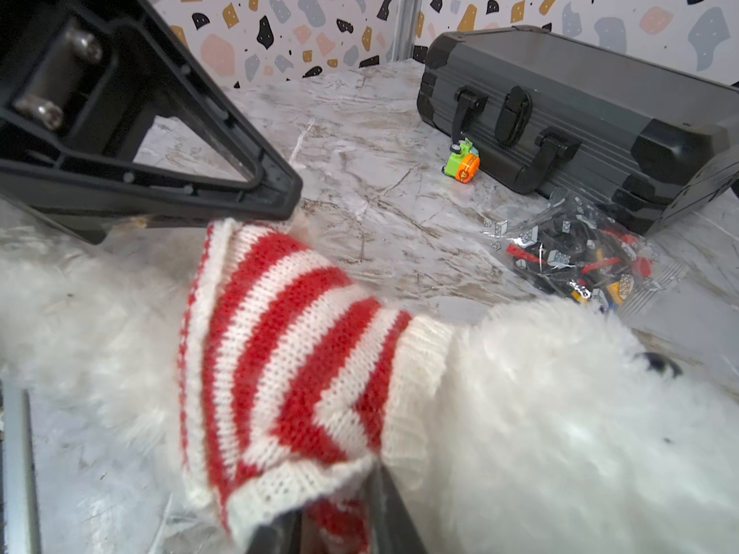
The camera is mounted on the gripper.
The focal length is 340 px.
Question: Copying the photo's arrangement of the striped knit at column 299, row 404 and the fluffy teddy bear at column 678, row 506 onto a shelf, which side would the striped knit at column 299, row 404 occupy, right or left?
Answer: Left

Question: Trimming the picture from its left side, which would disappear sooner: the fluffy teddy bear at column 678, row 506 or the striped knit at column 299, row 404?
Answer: The striped knit

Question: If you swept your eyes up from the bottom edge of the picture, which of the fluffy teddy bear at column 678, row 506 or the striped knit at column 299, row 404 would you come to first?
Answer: The fluffy teddy bear

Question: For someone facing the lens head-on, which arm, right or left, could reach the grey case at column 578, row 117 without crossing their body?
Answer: Left

